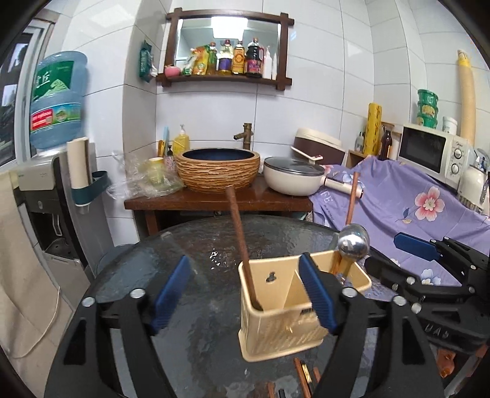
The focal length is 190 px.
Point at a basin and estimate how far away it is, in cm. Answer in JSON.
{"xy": [205, 169], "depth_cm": 68.6}
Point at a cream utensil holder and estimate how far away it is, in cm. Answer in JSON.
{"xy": [286, 328], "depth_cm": 16.4}
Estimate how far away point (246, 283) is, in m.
0.183
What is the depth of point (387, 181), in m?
0.774
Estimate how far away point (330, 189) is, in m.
0.765
